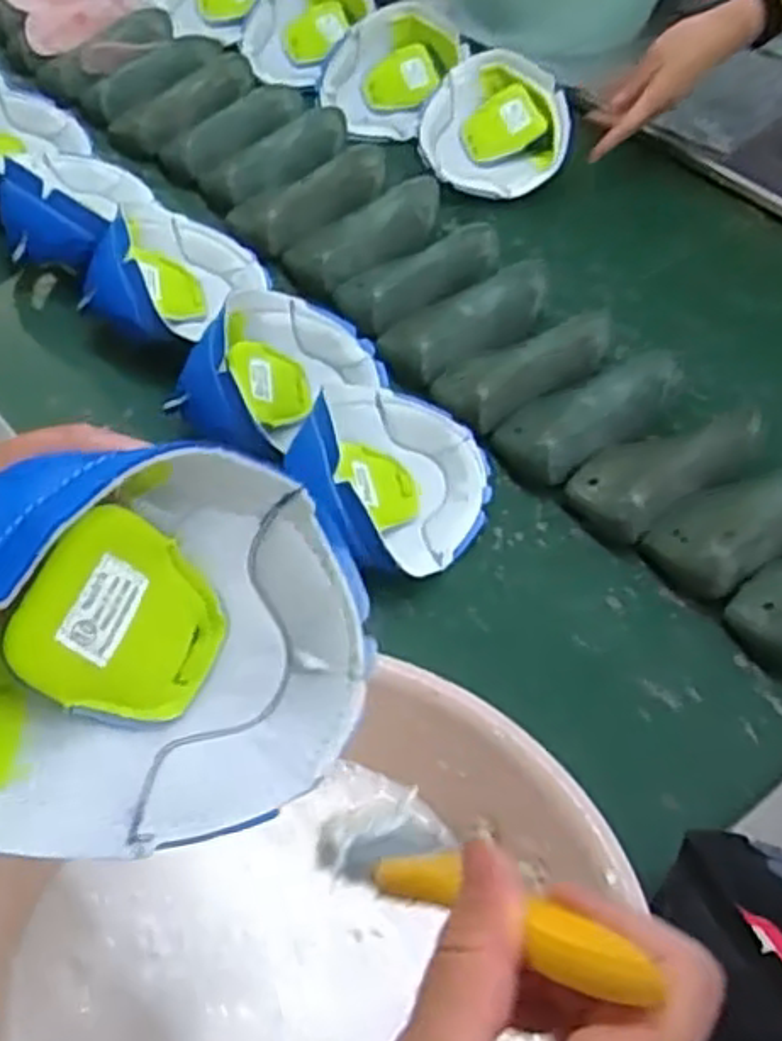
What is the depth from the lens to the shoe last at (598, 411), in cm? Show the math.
Edge pixels: (507, 467), (676, 361)
Actual size parallel to the image plane ≈ 16.6 cm
Size in pixels = sqrt((676 - 507)^2 + (467 - 361)^2) = 199 px
Focal length ≈ 960 px
Distance = focal length * actual size / size in pixels = 960 * 16.6 / 199 = 80.1 cm
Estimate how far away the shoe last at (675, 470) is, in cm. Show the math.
Edge pixels: (586, 527), (755, 411)
Actual size parallel to the image plane ≈ 16.1 cm
Size in pixels = sqrt((755 - 586)^2 + (527 - 411)^2) = 205 px
Distance = focal length * actual size / size in pixels = 960 * 16.1 / 205 = 75.4 cm
